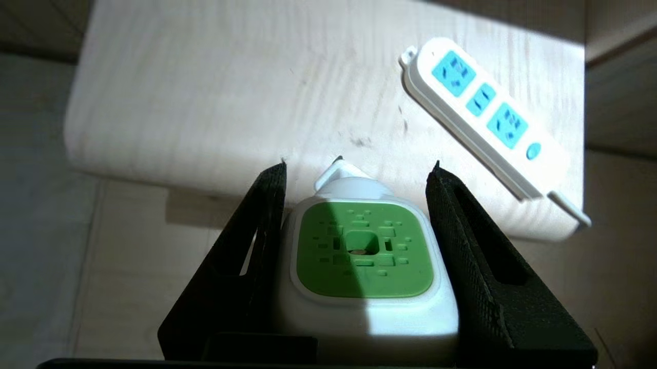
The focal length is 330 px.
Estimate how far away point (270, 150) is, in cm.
27.3
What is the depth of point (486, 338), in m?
0.063
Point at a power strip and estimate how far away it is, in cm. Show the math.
Position in the image: (487, 115)
Endpoints: (477, 158), (525, 109)
Apparent size = sqrt((525 - 477)**2 + (158 - 109)**2) = 69 px
Real size ~ 5.7 cm
Distance from the camera = focal length * real size / apparent size = 330 * 5.7 / 69 = 27.3 cm
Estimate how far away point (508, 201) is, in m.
0.308
